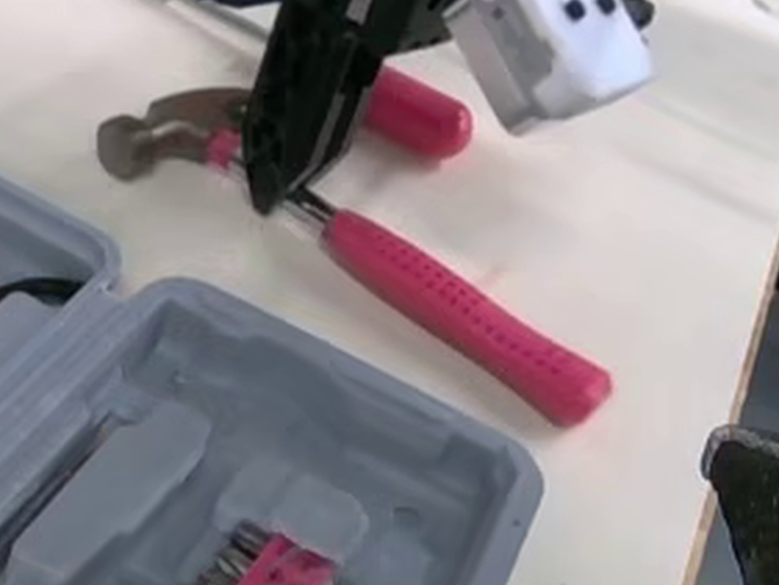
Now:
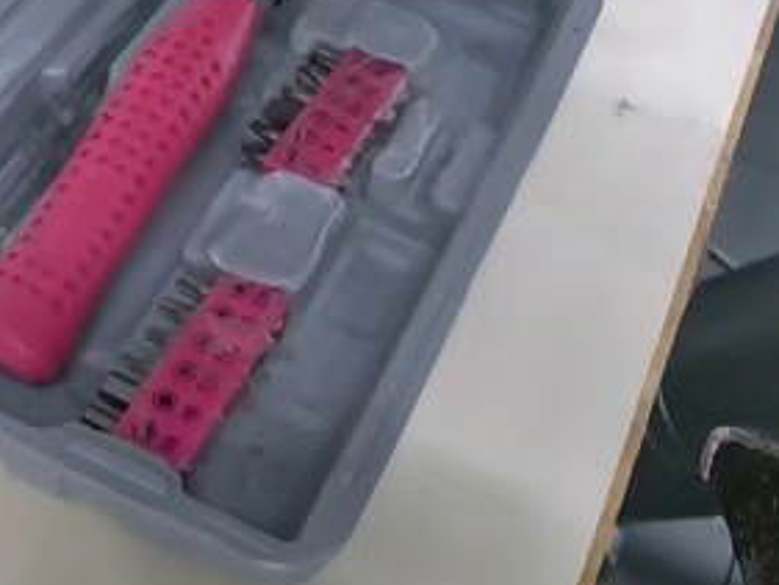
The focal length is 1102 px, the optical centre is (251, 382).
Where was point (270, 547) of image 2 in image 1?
out of view
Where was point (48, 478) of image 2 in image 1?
out of view
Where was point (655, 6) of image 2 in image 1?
[598, 474]
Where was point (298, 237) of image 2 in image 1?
out of view
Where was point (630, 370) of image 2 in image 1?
out of view
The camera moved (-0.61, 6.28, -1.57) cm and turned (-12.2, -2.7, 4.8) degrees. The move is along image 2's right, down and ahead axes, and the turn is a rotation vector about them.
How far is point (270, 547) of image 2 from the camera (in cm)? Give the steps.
Match in image 1: out of view, so can't triangulate
Estimated depth: about 20.0 cm
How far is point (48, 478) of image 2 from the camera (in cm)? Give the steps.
Match in image 1: out of view, so can't triangulate
Estimated depth: about 20.8 cm
